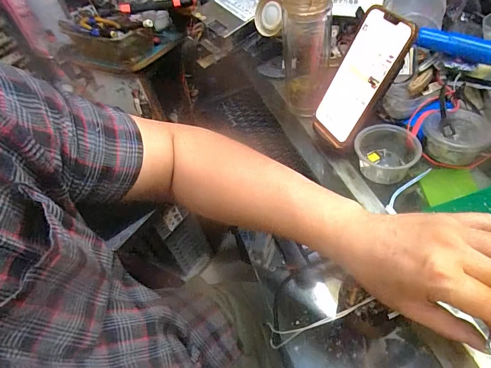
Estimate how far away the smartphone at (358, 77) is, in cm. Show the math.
Edges: (396, 15), (330, 144)
Real span parallel to the image plane: about 18.3 cm
Span in pixels = sqrt((396 - 330)^2 + (144 - 15)^2) = 145 px
Focal length: about 340 px
Depth = focal length * real span / span in pixels = 340 * 18.3 / 145 = 42.9 cm
